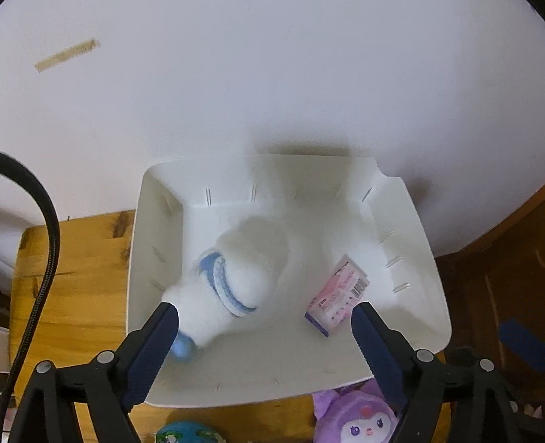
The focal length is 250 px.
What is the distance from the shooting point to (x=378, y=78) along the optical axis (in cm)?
21.7

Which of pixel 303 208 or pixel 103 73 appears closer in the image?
pixel 103 73

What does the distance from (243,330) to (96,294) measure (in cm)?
16.2

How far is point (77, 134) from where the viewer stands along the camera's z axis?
0.196m

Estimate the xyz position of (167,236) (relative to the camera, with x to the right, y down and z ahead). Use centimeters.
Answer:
(-11.3, 1.5, 24.7)

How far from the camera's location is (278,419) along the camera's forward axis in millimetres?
170

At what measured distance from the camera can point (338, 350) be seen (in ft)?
0.688

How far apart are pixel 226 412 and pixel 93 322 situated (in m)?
0.161

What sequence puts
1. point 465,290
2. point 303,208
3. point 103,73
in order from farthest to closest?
point 465,290 > point 303,208 > point 103,73

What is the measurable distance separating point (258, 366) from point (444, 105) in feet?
1.285

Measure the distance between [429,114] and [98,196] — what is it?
483 millimetres

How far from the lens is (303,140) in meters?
0.281

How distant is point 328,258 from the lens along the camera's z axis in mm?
266

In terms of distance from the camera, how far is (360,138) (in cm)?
29.2

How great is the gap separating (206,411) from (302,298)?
150 mm

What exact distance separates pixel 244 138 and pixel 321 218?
0.132 meters

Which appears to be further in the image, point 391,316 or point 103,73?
point 391,316

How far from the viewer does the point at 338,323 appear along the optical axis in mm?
226

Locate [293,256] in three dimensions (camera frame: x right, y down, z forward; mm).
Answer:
(23, 38, 262)

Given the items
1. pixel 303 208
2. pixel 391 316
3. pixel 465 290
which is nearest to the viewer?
pixel 391 316

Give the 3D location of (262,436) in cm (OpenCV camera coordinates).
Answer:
(-0.6, 19.7, 15.9)

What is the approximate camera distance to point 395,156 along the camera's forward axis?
334 mm
